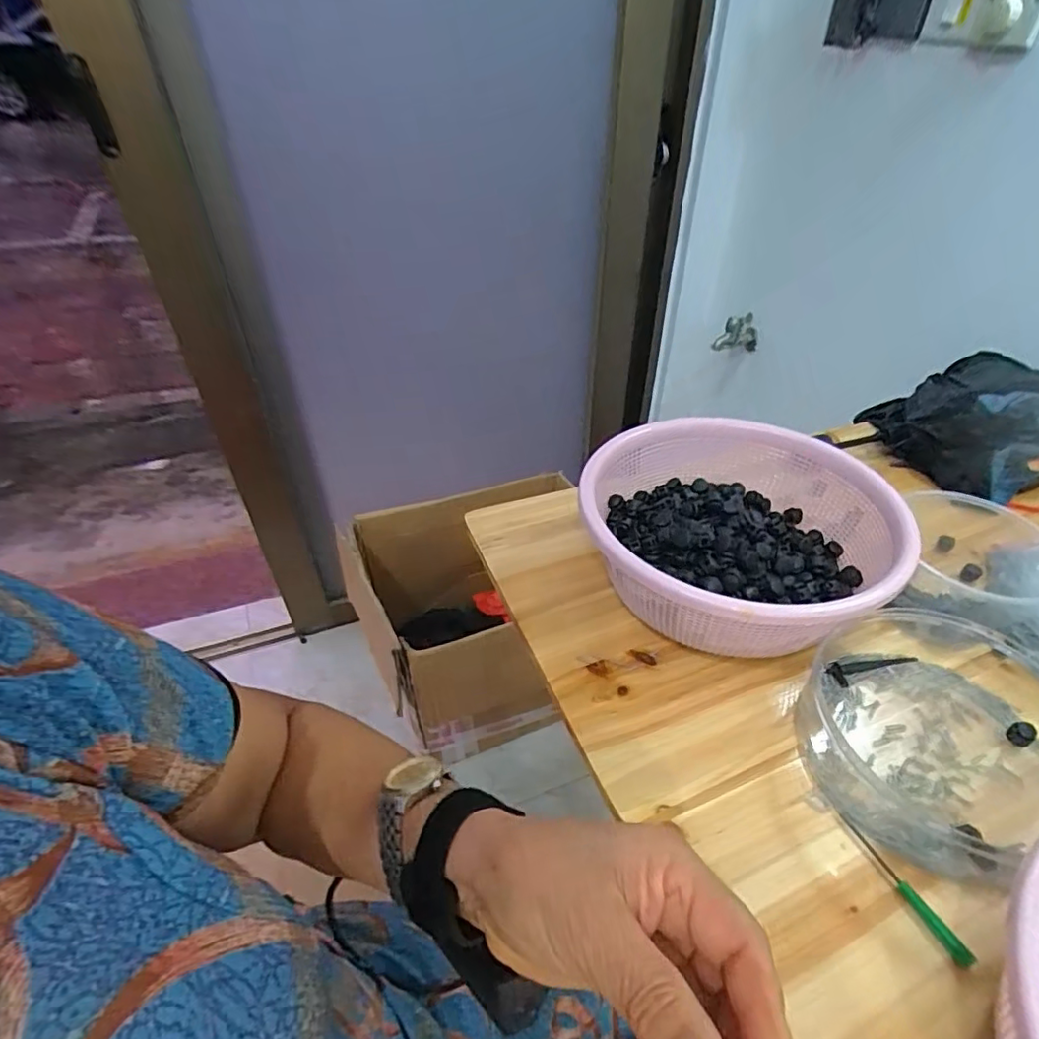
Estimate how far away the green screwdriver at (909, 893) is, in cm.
36.8
